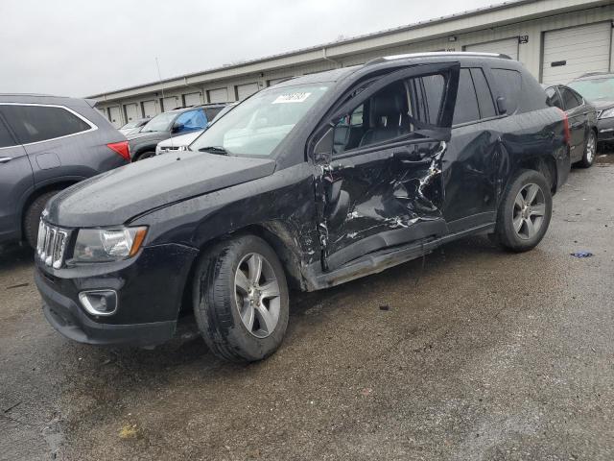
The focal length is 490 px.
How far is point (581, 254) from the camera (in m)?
4.668
